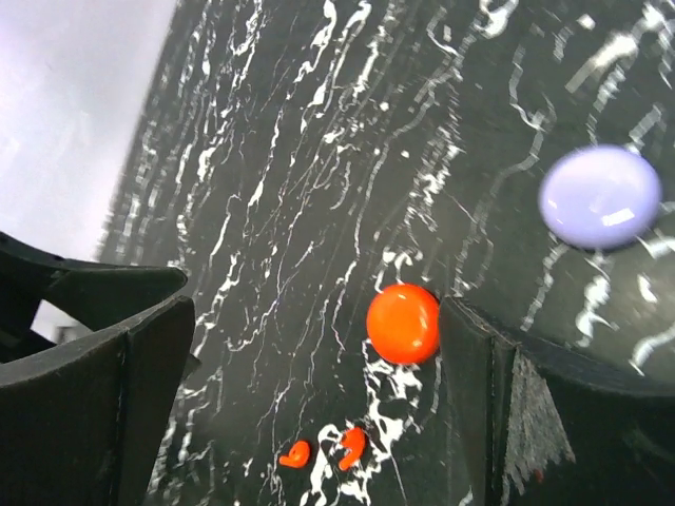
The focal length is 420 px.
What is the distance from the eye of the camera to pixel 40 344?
26.0 cm

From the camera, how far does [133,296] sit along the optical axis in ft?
0.961

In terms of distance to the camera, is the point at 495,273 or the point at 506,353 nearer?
the point at 506,353

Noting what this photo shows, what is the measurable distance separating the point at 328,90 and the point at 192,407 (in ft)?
1.092

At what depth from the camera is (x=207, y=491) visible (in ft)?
1.233

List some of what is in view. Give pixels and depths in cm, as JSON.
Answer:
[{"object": "red case", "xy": [404, 324], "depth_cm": 24.5}, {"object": "lavender case", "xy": [599, 196], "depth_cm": 18.8}]

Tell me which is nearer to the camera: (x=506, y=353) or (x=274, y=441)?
(x=506, y=353)

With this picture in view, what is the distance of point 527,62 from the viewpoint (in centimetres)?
24.6

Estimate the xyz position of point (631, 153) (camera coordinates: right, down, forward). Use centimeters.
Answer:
(13.4, -4.7, 18.8)

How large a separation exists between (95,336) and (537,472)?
103 millimetres

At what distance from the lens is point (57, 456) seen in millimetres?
73

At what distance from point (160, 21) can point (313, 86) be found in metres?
0.435

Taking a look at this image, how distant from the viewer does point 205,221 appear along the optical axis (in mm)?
463

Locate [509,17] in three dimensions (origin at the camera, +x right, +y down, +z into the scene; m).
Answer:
(0.108, -0.151, 0.258)

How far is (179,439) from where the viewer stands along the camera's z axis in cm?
42.1

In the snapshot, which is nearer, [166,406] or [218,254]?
[166,406]

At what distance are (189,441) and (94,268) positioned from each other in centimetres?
22.0

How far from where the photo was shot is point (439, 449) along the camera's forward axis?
9.43 inches
